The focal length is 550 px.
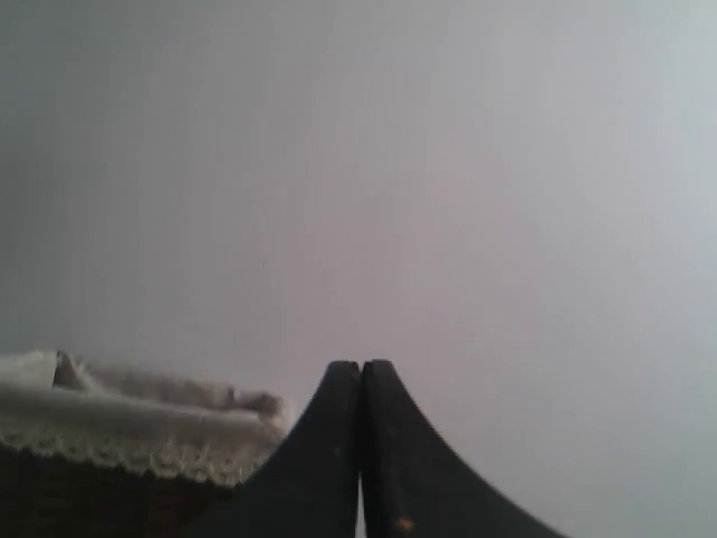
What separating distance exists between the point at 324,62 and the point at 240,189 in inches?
7.57

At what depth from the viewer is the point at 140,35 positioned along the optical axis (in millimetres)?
676

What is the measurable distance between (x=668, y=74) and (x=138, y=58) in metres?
0.673

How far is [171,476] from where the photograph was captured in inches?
17.51

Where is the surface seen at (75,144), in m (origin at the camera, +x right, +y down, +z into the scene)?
(-0.338, -0.125, 0.671)

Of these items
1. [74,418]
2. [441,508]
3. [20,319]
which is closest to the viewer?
[441,508]

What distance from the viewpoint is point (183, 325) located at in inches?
26.57

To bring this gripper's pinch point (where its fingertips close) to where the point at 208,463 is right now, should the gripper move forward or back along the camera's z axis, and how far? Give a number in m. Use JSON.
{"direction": "forward", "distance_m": 0.330}

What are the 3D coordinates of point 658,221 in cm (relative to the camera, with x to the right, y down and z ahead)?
(38.9, -3.4, 71.7)

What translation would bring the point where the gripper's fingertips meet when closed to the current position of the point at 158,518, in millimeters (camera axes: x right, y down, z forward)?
(-158, 181, 321)

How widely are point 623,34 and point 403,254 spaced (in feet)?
1.328

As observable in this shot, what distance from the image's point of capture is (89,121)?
673mm

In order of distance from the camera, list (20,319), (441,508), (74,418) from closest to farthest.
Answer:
(441,508), (74,418), (20,319)

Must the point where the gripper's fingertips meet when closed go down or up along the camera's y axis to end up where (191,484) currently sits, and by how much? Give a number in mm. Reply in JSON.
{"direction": "down", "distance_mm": 156}

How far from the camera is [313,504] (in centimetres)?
6.7

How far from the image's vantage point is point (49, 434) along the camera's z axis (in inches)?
17.16

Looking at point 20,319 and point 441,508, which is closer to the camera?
point 441,508

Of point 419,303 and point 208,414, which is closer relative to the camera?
point 208,414

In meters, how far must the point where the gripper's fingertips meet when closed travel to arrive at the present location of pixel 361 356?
0.571

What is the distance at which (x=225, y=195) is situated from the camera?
2.241 ft

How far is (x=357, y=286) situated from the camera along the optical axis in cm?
68.8

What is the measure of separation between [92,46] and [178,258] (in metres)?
0.274

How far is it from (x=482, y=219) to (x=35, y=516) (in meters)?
0.548

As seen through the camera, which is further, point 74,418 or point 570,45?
point 570,45

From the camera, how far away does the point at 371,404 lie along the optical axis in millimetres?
96

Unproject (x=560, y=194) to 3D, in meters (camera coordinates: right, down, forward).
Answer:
(0.262, -0.068, 0.710)

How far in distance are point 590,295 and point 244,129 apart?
484 millimetres
